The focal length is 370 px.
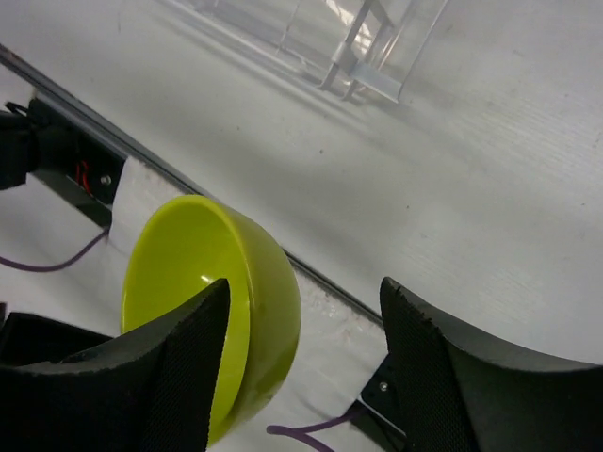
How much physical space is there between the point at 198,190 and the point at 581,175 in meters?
0.395

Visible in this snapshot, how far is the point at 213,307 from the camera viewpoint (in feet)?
0.388

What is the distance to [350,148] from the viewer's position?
14.86 inches

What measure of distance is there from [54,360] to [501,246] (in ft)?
1.119

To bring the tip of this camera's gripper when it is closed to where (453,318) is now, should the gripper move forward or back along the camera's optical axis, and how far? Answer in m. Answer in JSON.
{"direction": "back", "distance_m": 0.050}

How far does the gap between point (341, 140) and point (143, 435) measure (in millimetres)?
343

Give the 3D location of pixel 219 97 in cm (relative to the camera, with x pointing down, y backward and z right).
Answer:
(-15.6, -42.7, -10.4)

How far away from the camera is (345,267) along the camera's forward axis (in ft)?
1.313

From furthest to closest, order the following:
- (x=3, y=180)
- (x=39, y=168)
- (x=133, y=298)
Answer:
1. (x=39, y=168)
2. (x=3, y=180)
3. (x=133, y=298)

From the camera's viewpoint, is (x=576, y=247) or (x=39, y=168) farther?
(x=39, y=168)

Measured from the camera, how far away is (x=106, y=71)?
1.596 feet

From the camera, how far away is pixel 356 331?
15.77 inches

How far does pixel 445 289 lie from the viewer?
1.192 ft

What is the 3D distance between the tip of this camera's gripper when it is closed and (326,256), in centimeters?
25.8

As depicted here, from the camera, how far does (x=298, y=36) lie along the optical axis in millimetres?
378

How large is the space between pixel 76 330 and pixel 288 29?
34.2 centimetres

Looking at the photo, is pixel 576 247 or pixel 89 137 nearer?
pixel 576 247

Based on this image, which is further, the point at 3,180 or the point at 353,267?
the point at 3,180

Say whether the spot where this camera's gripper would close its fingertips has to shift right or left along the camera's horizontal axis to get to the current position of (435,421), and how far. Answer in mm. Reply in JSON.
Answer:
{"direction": "right", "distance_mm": 30}

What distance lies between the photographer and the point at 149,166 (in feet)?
1.554

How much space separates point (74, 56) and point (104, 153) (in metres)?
0.145

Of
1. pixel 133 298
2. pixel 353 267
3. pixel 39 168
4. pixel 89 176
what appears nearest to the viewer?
pixel 133 298

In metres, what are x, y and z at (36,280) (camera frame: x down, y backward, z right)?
(0.079, -0.600, -0.448)

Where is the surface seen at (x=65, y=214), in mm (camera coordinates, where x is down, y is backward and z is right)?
(-27, -557, -370)

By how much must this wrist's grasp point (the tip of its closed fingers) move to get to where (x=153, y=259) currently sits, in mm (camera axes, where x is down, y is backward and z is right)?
(-3, -50, -83)

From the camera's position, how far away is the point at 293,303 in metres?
0.164

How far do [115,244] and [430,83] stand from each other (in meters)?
0.456
